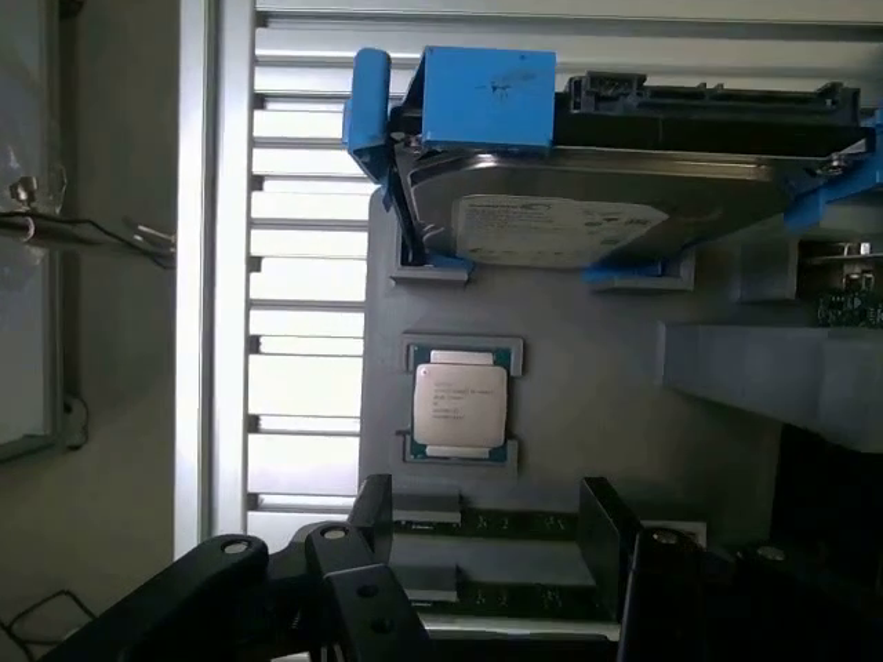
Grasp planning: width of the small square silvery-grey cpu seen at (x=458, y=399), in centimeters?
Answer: ~4.2 centimeters
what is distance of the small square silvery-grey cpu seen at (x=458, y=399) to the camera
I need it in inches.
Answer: ~9.8 inches
